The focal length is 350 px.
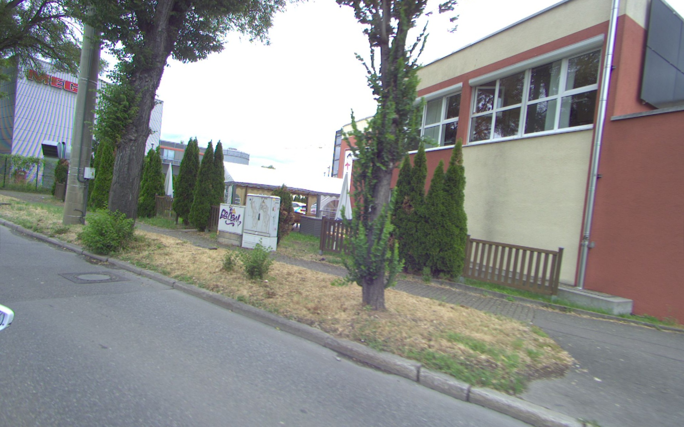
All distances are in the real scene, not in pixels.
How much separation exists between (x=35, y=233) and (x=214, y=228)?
4962mm

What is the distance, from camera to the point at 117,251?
7.61 m

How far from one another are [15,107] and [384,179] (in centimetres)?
4489

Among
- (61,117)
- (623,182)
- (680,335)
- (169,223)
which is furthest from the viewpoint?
(61,117)

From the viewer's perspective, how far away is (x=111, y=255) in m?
7.43

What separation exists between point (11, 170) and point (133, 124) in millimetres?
29123

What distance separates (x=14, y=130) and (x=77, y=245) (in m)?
37.6

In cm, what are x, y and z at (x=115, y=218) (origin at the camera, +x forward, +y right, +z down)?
(805, -521, -10)

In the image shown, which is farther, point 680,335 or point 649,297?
point 649,297

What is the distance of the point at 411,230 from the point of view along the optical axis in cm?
849

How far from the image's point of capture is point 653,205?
6947mm

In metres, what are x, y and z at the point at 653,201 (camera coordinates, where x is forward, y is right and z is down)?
(6.94, 6.12, -0.40)

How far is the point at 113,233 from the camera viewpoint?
25.0 ft

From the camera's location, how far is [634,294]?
7.11 meters

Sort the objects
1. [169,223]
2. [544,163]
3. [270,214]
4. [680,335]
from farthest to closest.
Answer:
1. [169,223]
2. [270,214]
3. [544,163]
4. [680,335]

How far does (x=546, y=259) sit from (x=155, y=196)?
594 inches

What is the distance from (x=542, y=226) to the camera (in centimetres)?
887

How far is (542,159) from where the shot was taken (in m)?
8.98

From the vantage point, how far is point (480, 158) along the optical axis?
1065cm

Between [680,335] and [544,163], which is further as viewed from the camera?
[544,163]

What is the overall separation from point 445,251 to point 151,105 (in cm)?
789

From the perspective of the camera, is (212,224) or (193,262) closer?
(193,262)

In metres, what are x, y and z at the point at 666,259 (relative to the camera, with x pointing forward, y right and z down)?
(6.71, 6.15, 0.67)
